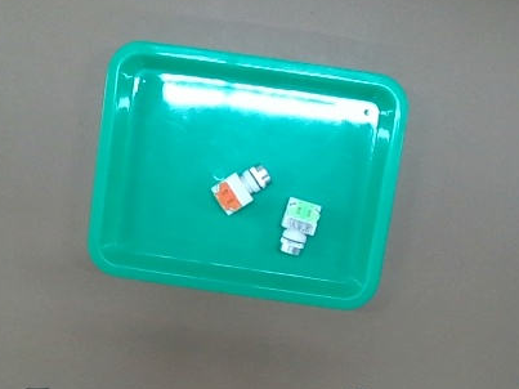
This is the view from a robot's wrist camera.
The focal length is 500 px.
Q1. Measured side to side, is the green tray at (192,116) larger than 250 mm?
A1. yes

Q2. In this picture, how far from the camera is the green tray at (192,116)?
A2. 577 mm

